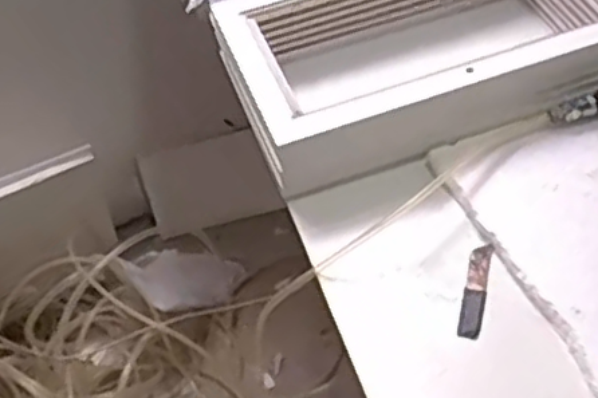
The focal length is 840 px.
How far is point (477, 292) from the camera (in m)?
0.78
